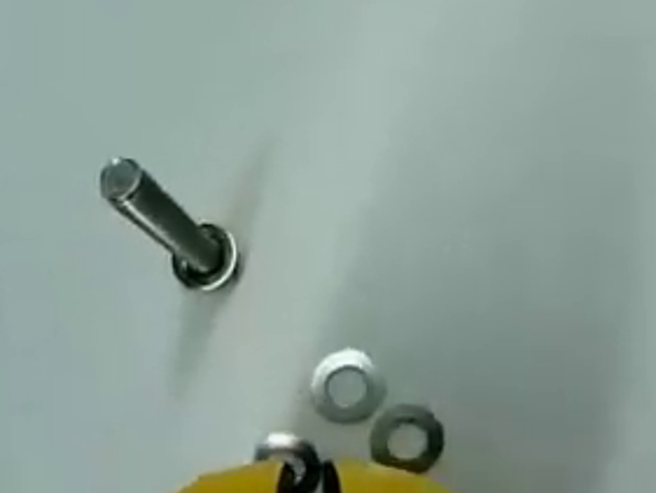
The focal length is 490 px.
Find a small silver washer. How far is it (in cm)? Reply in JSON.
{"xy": [349, 363], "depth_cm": 13.3}
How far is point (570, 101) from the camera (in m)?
0.15
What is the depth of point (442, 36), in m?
0.16
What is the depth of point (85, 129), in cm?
16.8
